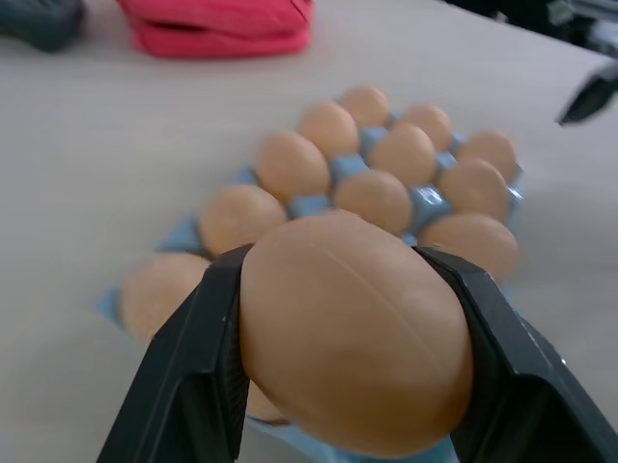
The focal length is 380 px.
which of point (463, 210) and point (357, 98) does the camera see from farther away point (357, 98)
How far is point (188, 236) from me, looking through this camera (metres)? 0.184
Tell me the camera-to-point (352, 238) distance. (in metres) 0.073
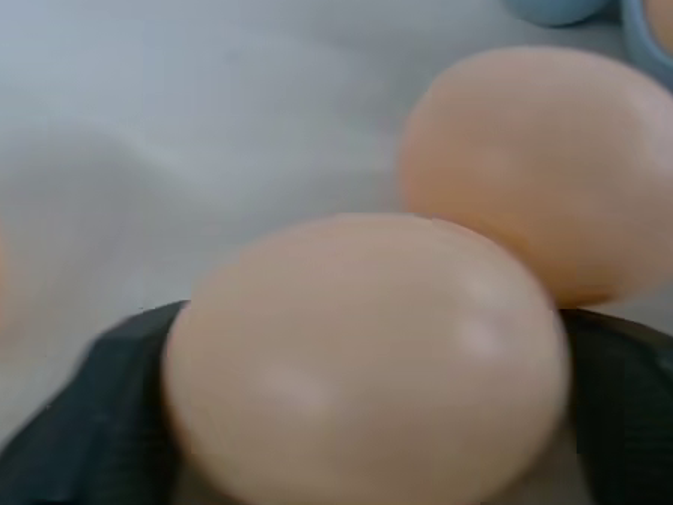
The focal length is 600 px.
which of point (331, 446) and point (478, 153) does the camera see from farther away point (478, 153)
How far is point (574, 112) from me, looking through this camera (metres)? 0.084
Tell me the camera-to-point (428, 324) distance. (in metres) 0.068
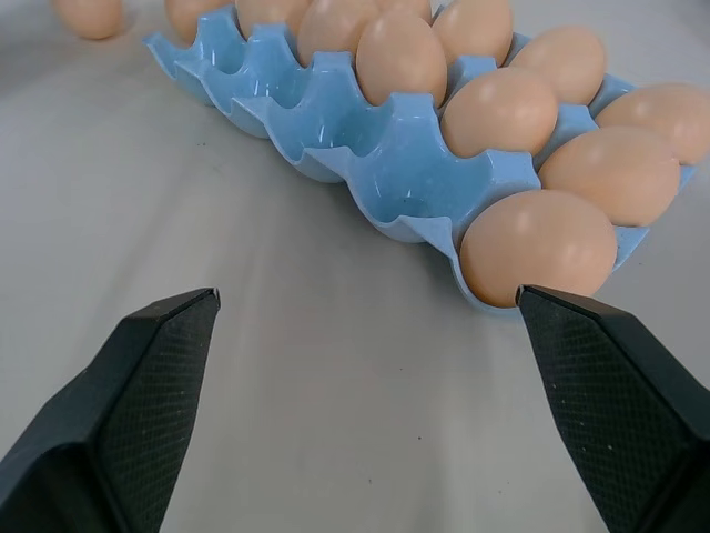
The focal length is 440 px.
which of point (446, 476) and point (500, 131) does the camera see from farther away point (500, 131)
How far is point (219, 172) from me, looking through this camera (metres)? 0.206
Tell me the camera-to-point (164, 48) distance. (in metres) 0.216
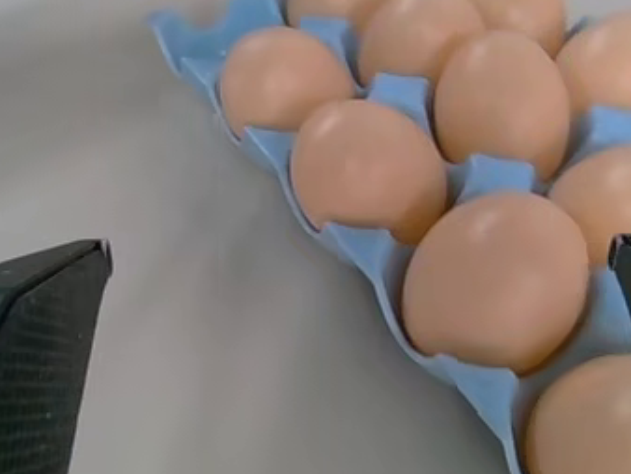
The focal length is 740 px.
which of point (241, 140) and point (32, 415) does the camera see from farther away point (241, 140)
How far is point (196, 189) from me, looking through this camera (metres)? 0.248
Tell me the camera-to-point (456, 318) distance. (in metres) 0.169
